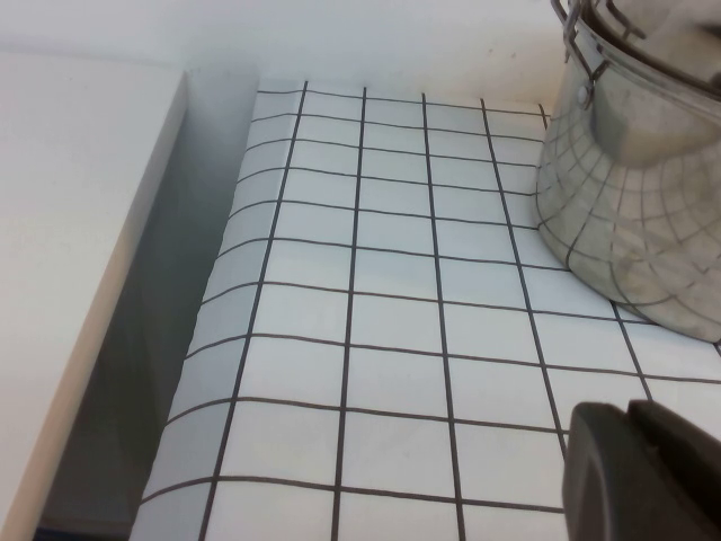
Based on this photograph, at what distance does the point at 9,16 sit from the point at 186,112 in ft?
0.496

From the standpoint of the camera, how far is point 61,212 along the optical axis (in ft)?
1.314

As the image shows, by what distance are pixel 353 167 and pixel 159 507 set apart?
0.269 metres

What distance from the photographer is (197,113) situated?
1.925ft

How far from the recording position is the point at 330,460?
11.11 inches

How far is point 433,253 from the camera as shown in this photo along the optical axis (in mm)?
399

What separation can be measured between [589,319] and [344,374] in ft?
0.465

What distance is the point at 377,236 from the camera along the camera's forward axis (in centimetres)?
40.6

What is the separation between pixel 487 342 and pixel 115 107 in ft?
1.089

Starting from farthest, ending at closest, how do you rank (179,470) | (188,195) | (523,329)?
1. (188,195)
2. (523,329)
3. (179,470)

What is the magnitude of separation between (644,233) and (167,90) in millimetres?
373

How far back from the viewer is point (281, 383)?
1.021ft

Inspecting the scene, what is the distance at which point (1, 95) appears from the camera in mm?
500

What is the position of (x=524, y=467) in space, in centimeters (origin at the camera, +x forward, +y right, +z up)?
(28.9, 6.9, -8.2)

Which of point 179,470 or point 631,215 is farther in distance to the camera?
point 631,215

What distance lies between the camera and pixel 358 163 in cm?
46.8

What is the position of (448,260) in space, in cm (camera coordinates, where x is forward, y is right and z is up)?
(39.3, 5.1, 0.7)

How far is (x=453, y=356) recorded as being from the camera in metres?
0.335

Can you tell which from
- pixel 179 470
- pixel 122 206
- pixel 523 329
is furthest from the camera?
pixel 122 206

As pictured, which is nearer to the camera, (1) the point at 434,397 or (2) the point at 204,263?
(1) the point at 434,397

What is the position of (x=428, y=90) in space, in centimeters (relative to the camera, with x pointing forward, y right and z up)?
(56.5, 5.6, 15.3)

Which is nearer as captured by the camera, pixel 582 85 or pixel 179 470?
pixel 179 470

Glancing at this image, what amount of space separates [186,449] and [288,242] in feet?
0.478
